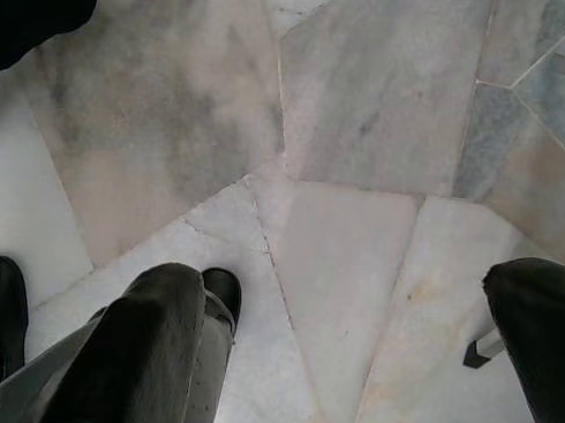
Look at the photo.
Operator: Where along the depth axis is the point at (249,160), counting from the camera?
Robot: Around 0.611 meters.
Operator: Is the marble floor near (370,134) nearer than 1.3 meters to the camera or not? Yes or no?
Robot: Yes.
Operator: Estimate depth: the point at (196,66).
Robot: Around 0.608 meters.
